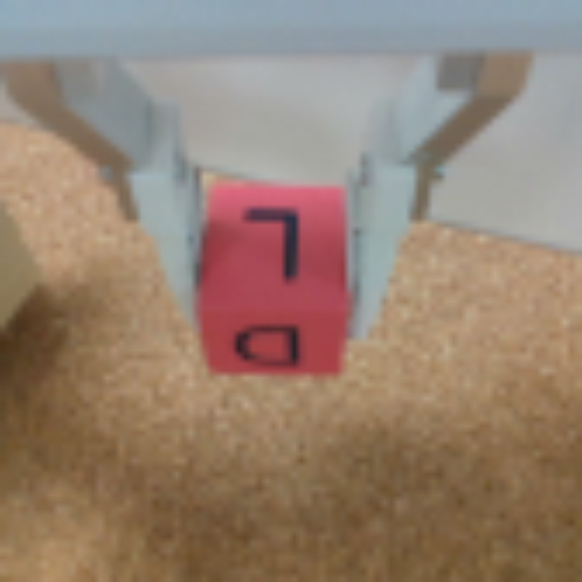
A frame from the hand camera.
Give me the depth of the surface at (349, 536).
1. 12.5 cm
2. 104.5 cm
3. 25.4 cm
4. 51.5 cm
3
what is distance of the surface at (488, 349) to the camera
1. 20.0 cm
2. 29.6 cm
2
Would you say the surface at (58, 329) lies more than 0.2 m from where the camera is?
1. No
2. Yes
2
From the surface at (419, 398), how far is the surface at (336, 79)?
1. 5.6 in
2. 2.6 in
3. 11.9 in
1
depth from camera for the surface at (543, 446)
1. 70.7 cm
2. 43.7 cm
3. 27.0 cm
3
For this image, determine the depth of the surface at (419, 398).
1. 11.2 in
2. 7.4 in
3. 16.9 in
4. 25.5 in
1
